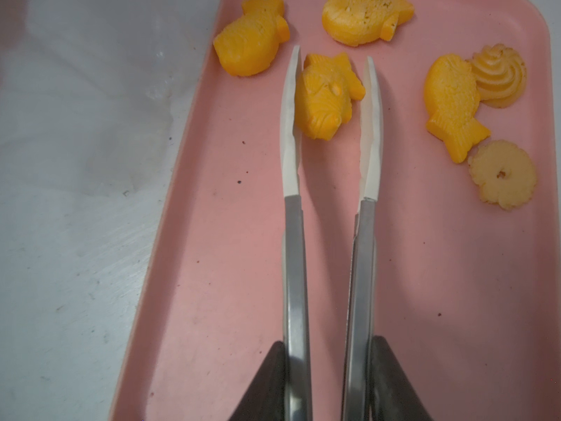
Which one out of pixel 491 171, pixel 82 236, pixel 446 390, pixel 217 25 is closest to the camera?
pixel 446 390

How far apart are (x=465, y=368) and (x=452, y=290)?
3.8 centimetres

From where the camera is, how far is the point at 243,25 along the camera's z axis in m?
0.158

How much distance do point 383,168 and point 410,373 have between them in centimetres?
10.9

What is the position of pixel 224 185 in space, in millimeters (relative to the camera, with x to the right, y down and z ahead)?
(-32, -14, 150)

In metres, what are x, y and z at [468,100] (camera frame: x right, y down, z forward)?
(0.118, -0.065, 0.134)

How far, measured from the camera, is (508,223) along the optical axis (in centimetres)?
12.7

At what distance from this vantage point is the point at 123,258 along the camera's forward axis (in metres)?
0.149

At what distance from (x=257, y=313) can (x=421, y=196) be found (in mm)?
117

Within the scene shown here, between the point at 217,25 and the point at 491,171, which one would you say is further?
the point at 217,25

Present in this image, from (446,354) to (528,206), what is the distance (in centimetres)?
10.3

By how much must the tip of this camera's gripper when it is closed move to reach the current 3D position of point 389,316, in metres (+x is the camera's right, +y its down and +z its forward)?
(0.046, 0.001, 0.029)

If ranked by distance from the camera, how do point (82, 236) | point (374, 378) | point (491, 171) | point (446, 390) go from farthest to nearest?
point (82, 236) → point (491, 171) → point (446, 390) → point (374, 378)

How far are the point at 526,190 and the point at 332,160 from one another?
12.1 cm

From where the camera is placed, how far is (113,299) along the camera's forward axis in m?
0.144

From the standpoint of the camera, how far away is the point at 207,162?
0.154m

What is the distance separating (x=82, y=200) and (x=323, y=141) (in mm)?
150

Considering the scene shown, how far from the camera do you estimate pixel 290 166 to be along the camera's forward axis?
0.107 meters

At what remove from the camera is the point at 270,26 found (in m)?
0.159

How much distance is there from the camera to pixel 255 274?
0.441 feet

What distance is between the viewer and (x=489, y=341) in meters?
0.112

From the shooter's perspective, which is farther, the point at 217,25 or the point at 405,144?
the point at 217,25

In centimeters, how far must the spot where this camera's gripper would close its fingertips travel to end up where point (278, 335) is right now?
3.7

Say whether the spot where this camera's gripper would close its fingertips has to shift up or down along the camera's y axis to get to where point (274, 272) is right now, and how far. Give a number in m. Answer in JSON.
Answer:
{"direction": "up", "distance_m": 0.021}

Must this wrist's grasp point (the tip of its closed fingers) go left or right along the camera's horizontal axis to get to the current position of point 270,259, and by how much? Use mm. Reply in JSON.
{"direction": "left", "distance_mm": 19}

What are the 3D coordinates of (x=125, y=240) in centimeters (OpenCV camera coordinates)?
(-8.8, 1.7, 15.1)
